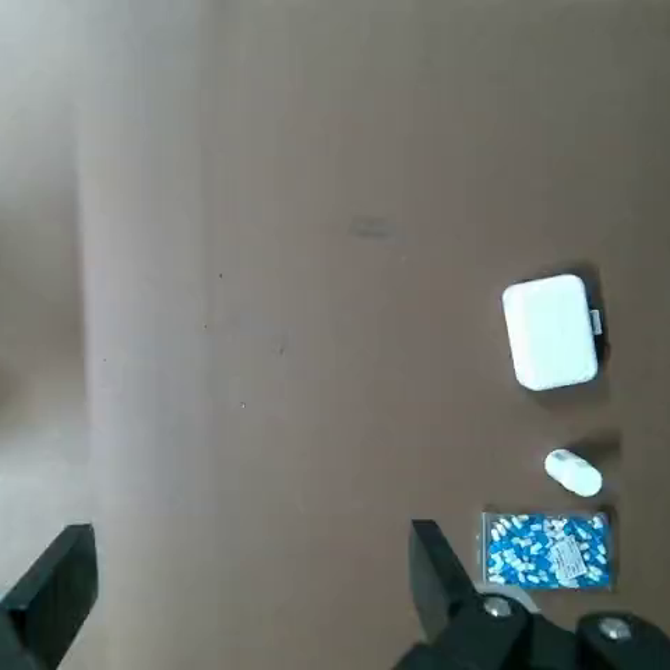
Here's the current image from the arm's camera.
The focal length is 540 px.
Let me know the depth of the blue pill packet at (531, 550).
22.3 inches

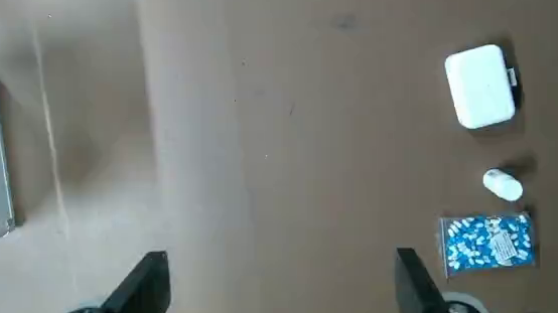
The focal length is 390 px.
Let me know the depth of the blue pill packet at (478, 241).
22.8 inches

